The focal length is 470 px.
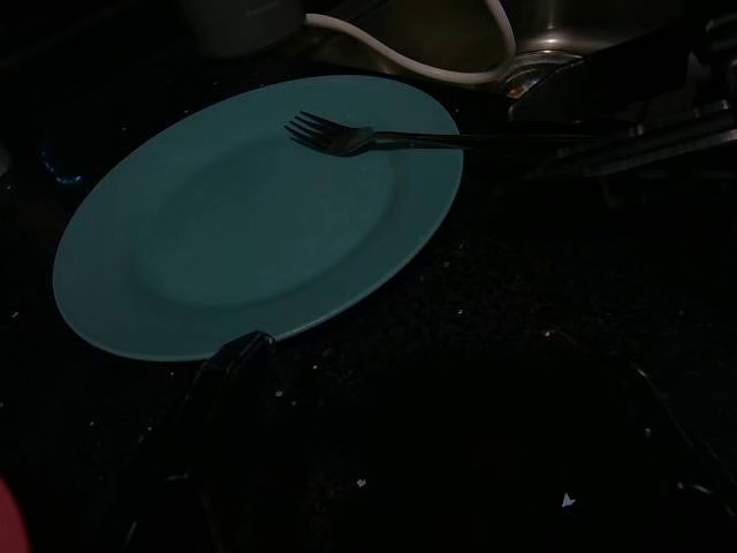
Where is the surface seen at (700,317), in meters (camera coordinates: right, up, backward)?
(0.100, -0.014, -0.141)

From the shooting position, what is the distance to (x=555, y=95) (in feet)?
0.629

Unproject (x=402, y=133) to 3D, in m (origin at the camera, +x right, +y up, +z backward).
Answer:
(0.015, 0.069, -0.232)

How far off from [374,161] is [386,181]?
0.063ft

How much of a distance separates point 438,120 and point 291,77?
0.171m

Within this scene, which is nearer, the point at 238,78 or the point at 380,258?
the point at 380,258

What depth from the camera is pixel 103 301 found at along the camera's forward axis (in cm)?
19.5

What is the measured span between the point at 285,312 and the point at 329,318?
0.016m

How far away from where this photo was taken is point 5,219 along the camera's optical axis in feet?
0.988

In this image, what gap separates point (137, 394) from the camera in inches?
6.86

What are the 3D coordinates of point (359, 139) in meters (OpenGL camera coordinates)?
(-0.007, 0.069, -0.245)

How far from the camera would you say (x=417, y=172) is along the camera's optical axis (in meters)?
0.212

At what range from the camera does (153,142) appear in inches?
11.26

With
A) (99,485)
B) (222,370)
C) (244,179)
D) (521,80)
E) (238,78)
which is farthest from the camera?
(521,80)

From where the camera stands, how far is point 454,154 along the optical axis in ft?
0.679

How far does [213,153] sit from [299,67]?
127mm

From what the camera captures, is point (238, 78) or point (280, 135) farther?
point (238, 78)

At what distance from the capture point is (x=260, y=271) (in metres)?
0.203

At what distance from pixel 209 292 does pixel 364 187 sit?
0.086 meters

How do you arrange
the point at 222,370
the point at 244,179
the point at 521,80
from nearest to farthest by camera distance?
the point at 222,370 < the point at 244,179 < the point at 521,80

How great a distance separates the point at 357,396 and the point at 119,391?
0.096m

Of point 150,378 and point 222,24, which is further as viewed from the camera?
point 222,24

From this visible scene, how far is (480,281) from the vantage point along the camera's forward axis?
17.1cm
